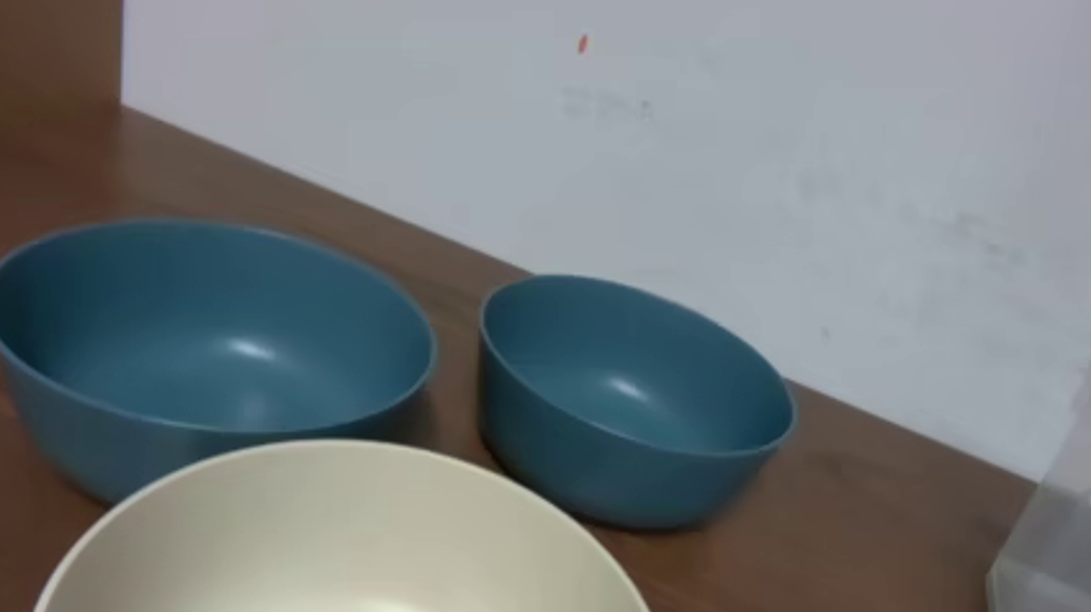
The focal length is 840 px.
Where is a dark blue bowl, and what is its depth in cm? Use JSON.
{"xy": [201, 340], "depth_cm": 40.2}
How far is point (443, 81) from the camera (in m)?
0.580
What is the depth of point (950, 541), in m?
0.493
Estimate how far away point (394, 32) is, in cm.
57.4
